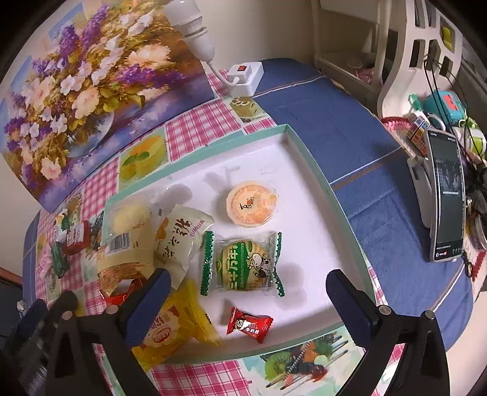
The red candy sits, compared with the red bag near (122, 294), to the right in the photo.
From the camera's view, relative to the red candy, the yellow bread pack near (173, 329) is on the left.
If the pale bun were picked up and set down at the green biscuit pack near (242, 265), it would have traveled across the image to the right.
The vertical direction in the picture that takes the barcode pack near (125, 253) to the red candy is down.
